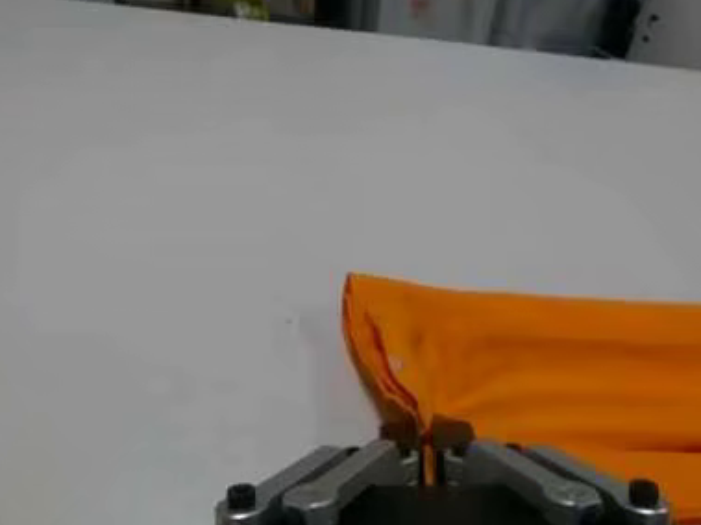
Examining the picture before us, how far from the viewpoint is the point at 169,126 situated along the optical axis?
40.3 cm

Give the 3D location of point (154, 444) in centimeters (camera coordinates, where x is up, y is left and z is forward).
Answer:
(-6.3, 6.8, 21.3)

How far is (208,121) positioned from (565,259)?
9.67 inches

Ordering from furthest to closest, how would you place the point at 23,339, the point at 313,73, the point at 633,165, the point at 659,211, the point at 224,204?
the point at 313,73, the point at 633,165, the point at 659,211, the point at 224,204, the point at 23,339

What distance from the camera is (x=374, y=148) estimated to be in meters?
0.408

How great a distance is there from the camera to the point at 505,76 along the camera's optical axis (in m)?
0.546

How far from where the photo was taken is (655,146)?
0.460m

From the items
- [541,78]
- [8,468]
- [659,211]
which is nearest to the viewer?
[8,468]

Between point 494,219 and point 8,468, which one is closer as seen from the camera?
point 8,468

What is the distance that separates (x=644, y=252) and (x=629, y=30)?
1604 mm

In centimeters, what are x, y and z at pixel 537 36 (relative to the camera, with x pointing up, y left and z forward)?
(70.9, -58.8, 190.7)

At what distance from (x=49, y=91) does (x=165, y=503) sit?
0.331 meters

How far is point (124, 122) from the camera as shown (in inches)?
15.80

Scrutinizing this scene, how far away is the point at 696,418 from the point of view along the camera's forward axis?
253mm

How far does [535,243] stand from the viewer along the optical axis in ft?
1.107

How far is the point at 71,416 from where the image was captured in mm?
219

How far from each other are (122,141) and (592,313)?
11.34 inches

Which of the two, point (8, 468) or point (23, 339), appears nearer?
point (8, 468)

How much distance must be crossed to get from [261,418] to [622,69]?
0.547m

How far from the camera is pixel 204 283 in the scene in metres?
0.284

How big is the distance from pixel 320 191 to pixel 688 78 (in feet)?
1.520

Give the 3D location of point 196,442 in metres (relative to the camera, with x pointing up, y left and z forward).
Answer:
(-0.063, 0.054, 0.215)

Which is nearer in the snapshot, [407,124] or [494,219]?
[494,219]
